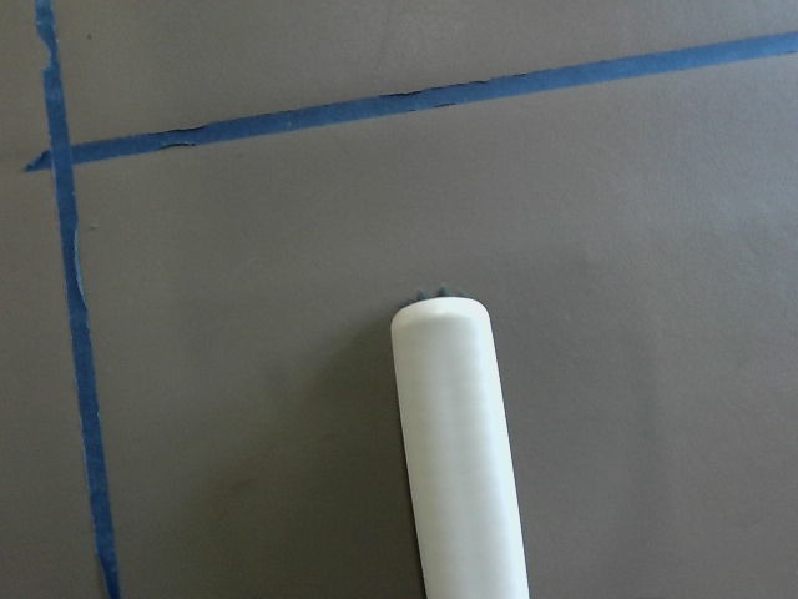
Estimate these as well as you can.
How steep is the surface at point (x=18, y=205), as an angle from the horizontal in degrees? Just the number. 0
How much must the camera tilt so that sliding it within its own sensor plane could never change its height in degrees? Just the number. 3
